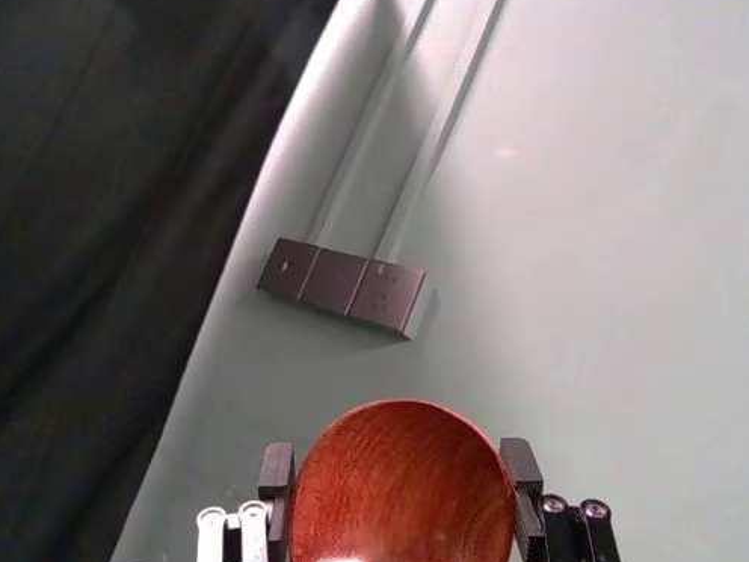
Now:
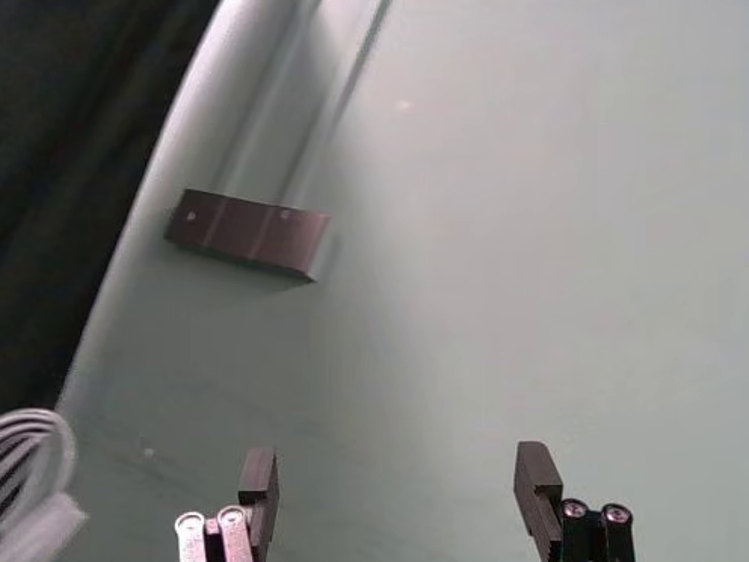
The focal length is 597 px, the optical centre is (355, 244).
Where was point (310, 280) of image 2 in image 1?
[405, 338]
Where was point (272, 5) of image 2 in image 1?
[366, 47]
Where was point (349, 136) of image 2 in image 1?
[447, 185]
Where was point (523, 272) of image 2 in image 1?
[642, 343]
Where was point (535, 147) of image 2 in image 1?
[654, 201]
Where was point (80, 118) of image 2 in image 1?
[179, 168]
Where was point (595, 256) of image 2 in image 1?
[728, 328]
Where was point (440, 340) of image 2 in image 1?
[547, 413]
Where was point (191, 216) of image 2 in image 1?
[284, 267]
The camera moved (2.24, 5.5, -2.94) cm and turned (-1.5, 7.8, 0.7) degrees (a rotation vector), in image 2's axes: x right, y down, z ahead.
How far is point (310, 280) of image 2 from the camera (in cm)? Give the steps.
Same point in image 1: (405, 338)
Lens distortion: small
With the camera's turn undone = (405, 338) rotated by (1.5, -7.8, -0.7) degrees = (325, 322)
Shift in y = 322 - 280 = 42 px
Pixels from centre = 322 - 244 = 78 px
Depth = (focal length × move down - pixels from centre × move ahead) / shift = (597 × 5.5 - 78 × (-2.94)) / 42 = (3283.5 - (-229.32)) / 42 = 3512.82 / 42 = 83.6 cm
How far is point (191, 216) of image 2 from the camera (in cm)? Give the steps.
Same point in image 1: (284, 267)
Lens distortion: small
With the camera's turn undone = (284, 267) rotated by (1.5, -7.8, -0.7) degrees = (200, 253)
Shift in y = 253 - 216 = 37 px
Pixels from centre = 253 - 244 = 9 px
Depth = (focal length × move down - pixels from centre × move ahead) / shift = (597 × 5.5 - 9 × (-2.94)) / 37 = (3283.5 - (-26.46)) / 37 = 3309.96 / 37 = 89.5 cm
